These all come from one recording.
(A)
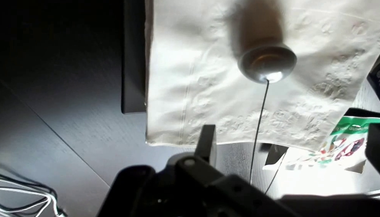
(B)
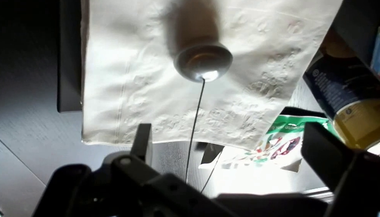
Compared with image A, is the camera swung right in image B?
yes
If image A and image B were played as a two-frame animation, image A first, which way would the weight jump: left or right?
left
